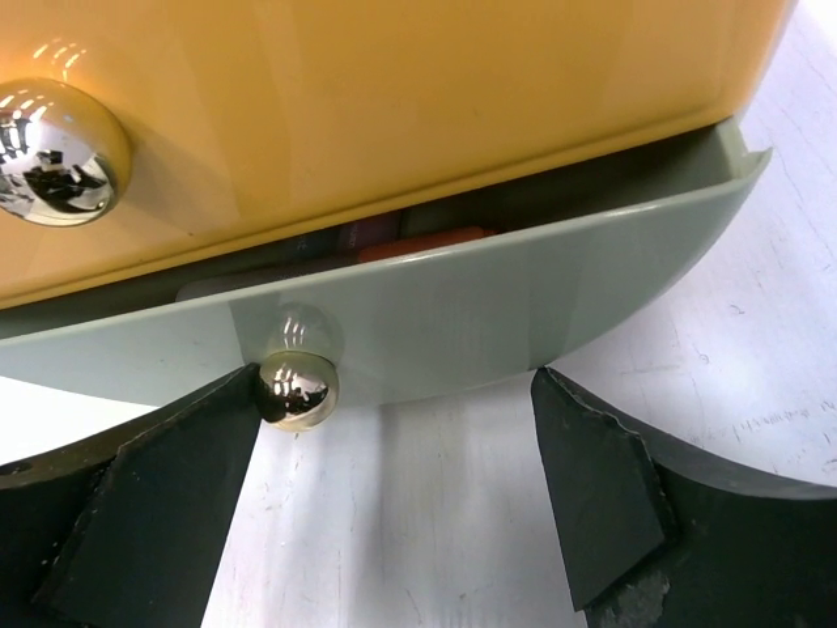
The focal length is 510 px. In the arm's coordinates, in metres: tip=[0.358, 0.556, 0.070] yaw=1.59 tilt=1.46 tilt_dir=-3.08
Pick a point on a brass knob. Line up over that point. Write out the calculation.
Brass knob: pixel (66, 149)
Going straight down, the gripper lands at: (397, 378)
Error right in the picture ≈ -0.018 m
Error up in the picture ≈ -0.002 m
Picture right, in the arm's axes = (cos(yaw), sin(yaw)) = (cos(1.59), sin(1.59)) = (-0.019, 1.000)
Picture up, in the arm's axes = (-sin(yaw), cos(yaw)) = (-1.000, -0.019)
Move = error right * picture right + error up * picture up = -0.018 * (-0.019, 1.000) + (-0.002) * (-1.000, -0.019) = (0.002, -0.018) m
New position = tip + move = (0.358, 0.556) + (0.002, -0.018) = (0.360, 0.538) m
Length of the move = sqrt(0.002^2 + (-0.018)^2) = 0.018 m
Lined up before moving (within 0.02 m)? 0.018 < 0.02, so yes
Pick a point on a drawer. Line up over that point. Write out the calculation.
Drawer: pixel (603, 232)
Going straight down, the gripper lands at: (397, 378)
Error right in the picture ≈ 0.059 m
Error up in the picture ≈ -0.004 m
Picture right, in the arm's axes = (cos(yaw), sin(yaw)) = (cos(1.59), sin(1.59)) = (-0.019, 1.000)
Picture up, in the arm's axes = (-sin(yaw), cos(yaw)) = (-1.000, -0.019)
Move = error right * picture right + error up * picture up = 0.059 * (-0.019, 1.000) + (-0.004) * (-1.000, -0.019) = (0.003, 0.059) m
New position = tip + move = (0.358, 0.556) + (0.003, 0.059) = (0.361, 0.615) m
Length of the move = sqrt(0.003^2 + 0.059^2) = 0.059 m
Lined up before moving (within 0.02 m)? 0.059 >= 0.02, so no
